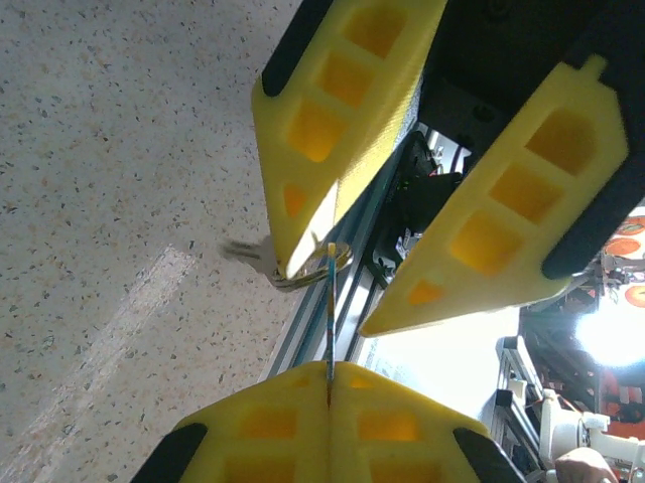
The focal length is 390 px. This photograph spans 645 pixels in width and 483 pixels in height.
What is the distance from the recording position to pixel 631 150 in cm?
7.0

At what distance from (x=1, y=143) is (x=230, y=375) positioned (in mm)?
172

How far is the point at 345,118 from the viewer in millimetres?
80

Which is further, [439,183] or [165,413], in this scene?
[439,183]

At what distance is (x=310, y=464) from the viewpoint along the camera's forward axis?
5.4 centimetres

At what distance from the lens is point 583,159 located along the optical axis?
0.239 feet

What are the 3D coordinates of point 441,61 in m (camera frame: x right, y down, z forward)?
(0.035, -0.052, 0.114)

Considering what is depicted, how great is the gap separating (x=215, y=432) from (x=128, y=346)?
0.164m

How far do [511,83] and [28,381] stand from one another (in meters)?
0.215

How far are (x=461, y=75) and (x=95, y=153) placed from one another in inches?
6.75

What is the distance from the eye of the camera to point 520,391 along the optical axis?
75.8cm

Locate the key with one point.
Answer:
[331,313]

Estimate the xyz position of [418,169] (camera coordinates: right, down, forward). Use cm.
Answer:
(11.3, -8.4, 46.1)

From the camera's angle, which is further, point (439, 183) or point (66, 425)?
point (439, 183)

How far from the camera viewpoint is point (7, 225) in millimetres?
164

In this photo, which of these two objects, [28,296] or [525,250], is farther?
[28,296]

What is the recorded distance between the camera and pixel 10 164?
6.50 inches

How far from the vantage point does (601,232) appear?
0.070m
